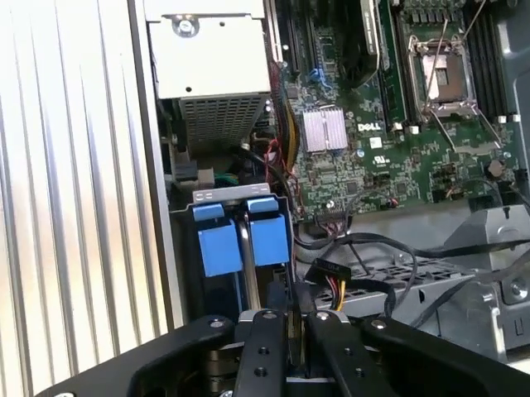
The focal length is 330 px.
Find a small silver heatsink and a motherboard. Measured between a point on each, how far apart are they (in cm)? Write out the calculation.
Small silver heatsink: at (325, 127), depth: about 34.1 cm
Motherboard: at (402, 119), depth: about 33.6 cm
Gap in the image plane: about 7.9 cm
Depth gap = 34.1 - 33.6 = 0.5 cm
Total distance = sqrt(gap in the image plane^2 + depth gap^2) = sqrt(7.9^2 + 0.5^2) = 7.9 cm
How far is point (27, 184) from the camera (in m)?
0.31
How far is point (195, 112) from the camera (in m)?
0.21
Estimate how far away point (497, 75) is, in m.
0.39
